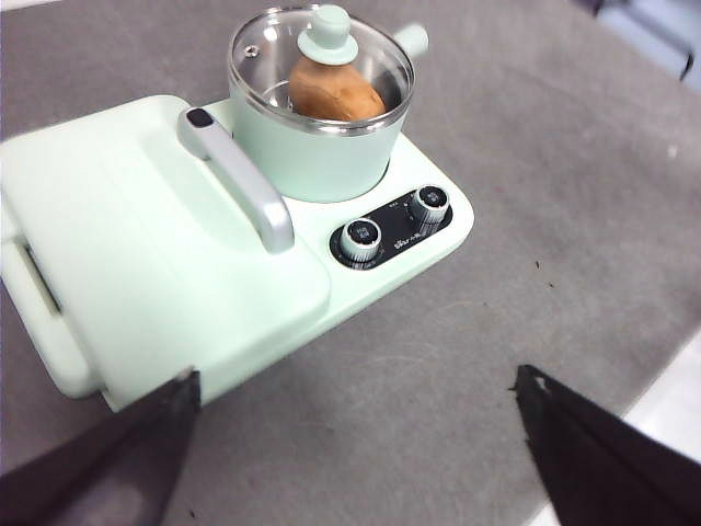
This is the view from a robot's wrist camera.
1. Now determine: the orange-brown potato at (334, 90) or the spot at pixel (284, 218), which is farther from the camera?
The orange-brown potato at (334, 90).
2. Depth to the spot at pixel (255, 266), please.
About 361 mm.
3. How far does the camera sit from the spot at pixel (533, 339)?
About 481 mm.
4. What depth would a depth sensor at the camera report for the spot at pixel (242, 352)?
About 330 mm.
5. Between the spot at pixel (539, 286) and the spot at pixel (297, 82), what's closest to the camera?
The spot at pixel (297, 82).
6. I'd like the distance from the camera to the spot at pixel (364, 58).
About 435 mm.
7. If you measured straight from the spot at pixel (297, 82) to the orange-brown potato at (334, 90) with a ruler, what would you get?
About 34 mm.
